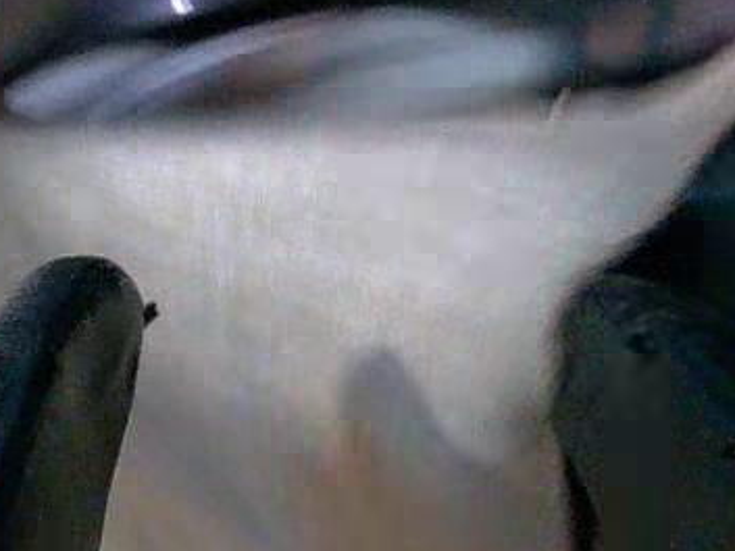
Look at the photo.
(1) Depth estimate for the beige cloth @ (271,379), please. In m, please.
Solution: 0.134
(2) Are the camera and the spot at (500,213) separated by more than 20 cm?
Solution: No
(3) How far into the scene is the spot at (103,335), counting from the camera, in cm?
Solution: 8.8
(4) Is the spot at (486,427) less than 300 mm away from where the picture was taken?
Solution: Yes
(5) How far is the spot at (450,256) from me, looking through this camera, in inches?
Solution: 4.7
